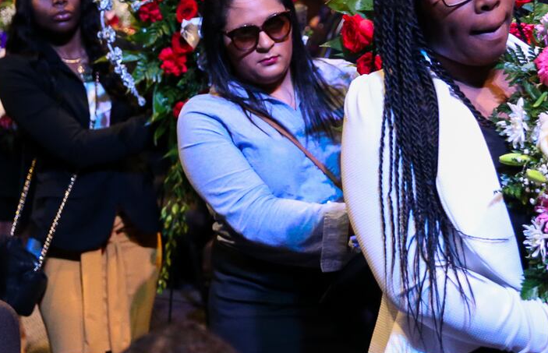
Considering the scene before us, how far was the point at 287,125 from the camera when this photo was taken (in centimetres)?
272

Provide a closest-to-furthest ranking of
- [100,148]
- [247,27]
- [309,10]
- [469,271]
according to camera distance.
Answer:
[469,271]
[247,27]
[100,148]
[309,10]

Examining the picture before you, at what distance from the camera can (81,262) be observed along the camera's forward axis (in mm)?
3552

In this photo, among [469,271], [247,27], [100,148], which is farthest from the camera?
[100,148]

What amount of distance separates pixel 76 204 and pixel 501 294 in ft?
6.59

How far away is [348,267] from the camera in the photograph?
8.35ft

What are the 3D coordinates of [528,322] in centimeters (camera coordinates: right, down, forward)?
(39, 22, 170)

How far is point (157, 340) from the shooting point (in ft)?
3.93

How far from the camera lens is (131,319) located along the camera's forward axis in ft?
11.8

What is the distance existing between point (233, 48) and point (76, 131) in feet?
2.77

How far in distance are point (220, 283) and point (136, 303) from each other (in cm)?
91

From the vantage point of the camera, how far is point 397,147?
1768mm

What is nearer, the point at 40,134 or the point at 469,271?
the point at 469,271

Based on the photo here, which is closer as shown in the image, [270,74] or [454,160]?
[454,160]

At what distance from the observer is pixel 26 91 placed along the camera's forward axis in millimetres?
3430

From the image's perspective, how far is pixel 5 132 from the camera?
13.0 feet

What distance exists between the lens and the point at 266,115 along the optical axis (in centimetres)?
269

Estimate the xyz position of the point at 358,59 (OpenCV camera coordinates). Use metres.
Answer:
(0.20, -0.28, 2.63)

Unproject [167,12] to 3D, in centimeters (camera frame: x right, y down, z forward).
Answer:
(-31, -48, 327)

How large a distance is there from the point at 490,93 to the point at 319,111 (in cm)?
89

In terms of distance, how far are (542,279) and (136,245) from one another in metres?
2.07

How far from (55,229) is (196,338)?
2.33m
